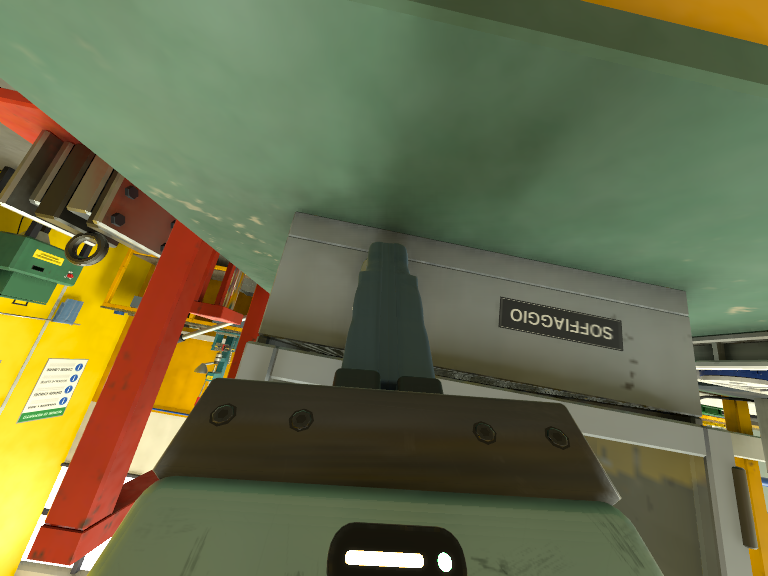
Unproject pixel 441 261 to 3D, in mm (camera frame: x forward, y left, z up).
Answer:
(199, -41, 19)

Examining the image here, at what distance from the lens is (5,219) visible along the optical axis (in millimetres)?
2291

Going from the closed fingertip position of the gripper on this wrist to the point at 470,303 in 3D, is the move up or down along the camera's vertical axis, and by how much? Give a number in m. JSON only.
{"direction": "down", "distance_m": 0.030}

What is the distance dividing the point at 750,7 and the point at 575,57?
0.279 ft

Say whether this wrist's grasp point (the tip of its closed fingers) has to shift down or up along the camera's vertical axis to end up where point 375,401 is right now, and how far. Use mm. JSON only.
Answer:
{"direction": "down", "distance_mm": 44}

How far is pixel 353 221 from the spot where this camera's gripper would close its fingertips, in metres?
0.050

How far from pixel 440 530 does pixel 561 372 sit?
0.600 ft

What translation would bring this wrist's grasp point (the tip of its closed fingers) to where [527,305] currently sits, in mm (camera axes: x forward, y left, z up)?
(29, -99, -32)

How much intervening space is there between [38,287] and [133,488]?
275.7 cm

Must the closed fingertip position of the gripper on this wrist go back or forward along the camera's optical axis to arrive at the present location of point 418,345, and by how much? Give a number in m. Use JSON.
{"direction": "back", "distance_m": 0.077}

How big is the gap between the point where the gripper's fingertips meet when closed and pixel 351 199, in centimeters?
4.3

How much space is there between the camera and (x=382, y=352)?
0.087m

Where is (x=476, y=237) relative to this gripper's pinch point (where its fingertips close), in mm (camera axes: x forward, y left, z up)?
(24, -62, 15)

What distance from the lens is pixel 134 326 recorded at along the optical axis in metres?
0.472

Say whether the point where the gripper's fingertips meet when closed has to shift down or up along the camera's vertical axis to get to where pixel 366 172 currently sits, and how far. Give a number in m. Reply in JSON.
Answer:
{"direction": "up", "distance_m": 0.042}

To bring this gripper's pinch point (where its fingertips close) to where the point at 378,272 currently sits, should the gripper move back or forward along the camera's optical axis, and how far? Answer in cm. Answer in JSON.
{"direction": "back", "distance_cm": 3.8}

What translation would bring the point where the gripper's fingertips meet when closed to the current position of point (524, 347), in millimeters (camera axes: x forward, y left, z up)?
(21, -93, -60)

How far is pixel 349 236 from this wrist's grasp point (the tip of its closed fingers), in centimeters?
4.4

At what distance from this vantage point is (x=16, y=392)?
8.524ft

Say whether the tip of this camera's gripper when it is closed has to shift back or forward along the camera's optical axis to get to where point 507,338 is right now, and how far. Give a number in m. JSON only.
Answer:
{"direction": "forward", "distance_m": 0.022}
